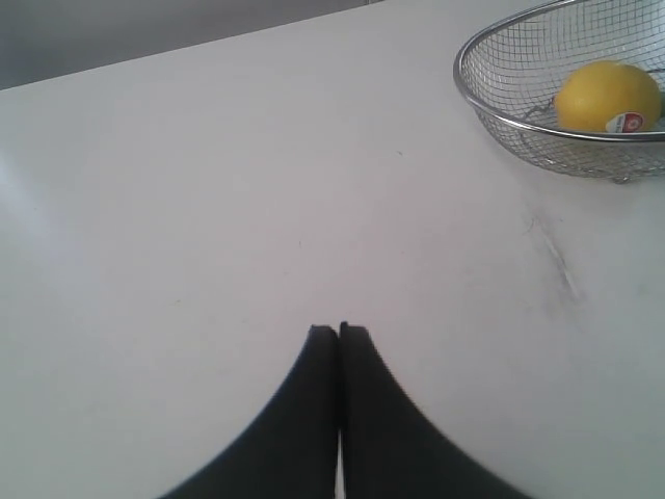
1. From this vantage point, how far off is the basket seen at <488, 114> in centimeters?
33.4 cm.
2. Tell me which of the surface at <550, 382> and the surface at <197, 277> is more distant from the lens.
The surface at <197, 277>.
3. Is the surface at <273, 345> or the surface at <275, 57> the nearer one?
The surface at <273, 345>.
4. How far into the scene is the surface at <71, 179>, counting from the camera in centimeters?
46.4 cm.
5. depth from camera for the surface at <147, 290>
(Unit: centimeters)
33.7 cm.
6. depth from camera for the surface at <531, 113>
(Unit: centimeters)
41.6 cm.
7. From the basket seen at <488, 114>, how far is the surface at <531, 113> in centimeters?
10.2 cm.
